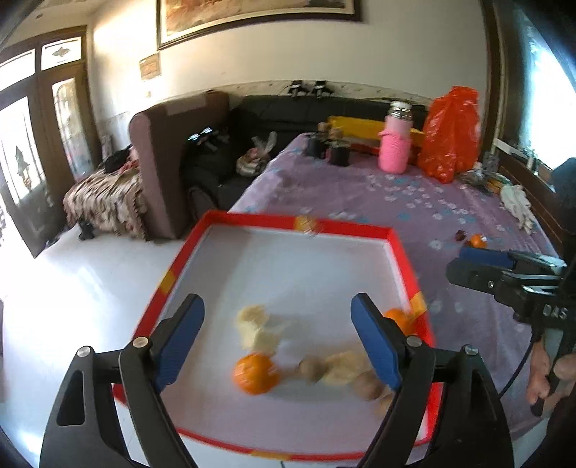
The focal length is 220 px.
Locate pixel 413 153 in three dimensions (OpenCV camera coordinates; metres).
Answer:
(0.398, -0.239, 0.524)

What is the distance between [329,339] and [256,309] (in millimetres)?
73

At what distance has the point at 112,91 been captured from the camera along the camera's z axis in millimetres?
1760

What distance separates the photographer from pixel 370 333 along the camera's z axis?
0.281ft

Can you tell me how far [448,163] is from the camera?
0.43 m

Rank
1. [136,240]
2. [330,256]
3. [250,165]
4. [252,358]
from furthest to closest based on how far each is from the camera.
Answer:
1. [136,240]
2. [250,165]
3. [330,256]
4. [252,358]

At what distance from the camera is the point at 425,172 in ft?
1.67

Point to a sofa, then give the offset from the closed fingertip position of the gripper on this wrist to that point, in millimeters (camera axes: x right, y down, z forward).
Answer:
(207,165), offset (-432, -474, 1157)

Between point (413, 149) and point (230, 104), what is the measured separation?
1744 millimetres

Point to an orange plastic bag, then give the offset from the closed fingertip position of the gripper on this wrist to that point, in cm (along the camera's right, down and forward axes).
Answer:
[450,133], offset (45.8, -30.4, 27.3)

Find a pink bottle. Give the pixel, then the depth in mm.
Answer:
(394, 142), 450 mm

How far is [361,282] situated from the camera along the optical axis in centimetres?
23.8

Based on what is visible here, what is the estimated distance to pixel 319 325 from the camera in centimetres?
19.7

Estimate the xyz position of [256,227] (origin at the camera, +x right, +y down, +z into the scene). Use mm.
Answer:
(-28, -12, 306)

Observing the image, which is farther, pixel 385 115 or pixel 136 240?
pixel 136 240

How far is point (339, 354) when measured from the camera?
15.6cm

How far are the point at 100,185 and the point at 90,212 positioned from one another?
0.25 meters

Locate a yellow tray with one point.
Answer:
(364, 126)

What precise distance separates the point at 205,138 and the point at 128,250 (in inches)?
39.87

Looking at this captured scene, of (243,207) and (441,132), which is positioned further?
(441,132)

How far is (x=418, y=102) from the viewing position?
131.8 cm
